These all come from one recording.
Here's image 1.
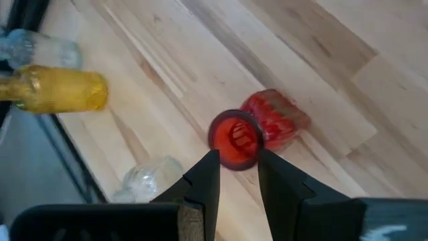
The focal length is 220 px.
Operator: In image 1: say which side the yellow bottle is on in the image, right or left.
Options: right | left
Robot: left
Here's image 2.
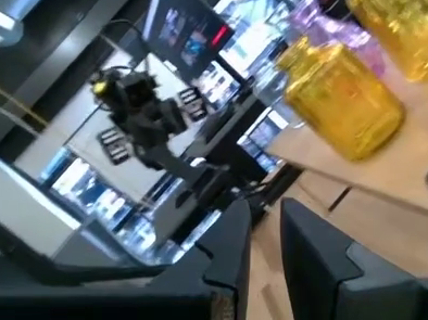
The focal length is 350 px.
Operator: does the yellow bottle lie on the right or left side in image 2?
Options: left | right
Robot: right
